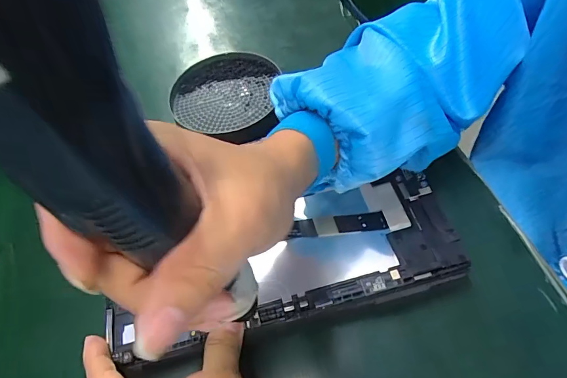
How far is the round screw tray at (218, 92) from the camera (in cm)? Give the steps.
Edges: (168, 101), (271, 102)
Real size: about 10.1 cm
Apparent size = sqrt((271 - 168)^2 + (102 - 101)^2) = 103 px
Focal length: about 380 px
Depth = focal length * real size / apparent size = 380 * 10.1 / 103 = 37.3 cm
